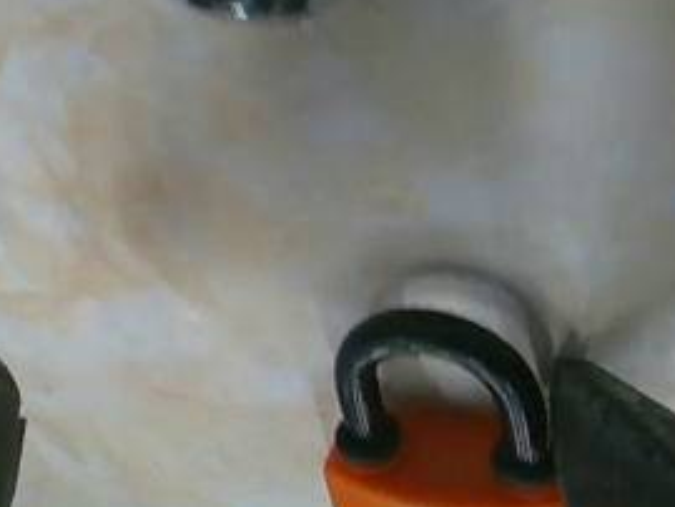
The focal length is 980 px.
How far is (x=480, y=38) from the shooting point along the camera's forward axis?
0.114 metres

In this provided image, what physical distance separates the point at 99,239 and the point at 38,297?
0.085ft

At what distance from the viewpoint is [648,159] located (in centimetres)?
11.9

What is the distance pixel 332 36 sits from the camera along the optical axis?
120mm

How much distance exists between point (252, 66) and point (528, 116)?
35mm

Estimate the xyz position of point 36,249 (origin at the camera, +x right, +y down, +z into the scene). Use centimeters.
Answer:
(-5.3, -0.1, 16.9)

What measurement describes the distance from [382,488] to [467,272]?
4.0 cm

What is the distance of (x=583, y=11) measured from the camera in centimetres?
10.8

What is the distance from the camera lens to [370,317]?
0.155m

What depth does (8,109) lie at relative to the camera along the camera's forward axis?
0.478 ft

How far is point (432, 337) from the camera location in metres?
0.141

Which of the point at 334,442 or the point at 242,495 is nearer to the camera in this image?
the point at 334,442

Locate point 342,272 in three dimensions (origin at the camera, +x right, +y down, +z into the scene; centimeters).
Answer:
(0.1, 0.3, 14.9)

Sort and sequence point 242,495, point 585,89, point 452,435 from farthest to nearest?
point 242,495 → point 452,435 → point 585,89

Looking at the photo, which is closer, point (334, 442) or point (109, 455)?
point (334, 442)

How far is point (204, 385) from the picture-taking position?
0.183 meters

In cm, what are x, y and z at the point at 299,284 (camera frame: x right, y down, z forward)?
(-0.6, 0.5, 15.4)

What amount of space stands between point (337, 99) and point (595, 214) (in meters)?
0.036

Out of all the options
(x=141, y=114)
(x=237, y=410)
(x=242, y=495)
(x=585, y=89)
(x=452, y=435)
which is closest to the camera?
(x=585, y=89)

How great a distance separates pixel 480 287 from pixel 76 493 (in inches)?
5.36

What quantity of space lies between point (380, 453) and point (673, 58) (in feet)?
0.263

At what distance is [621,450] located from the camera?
11.8cm
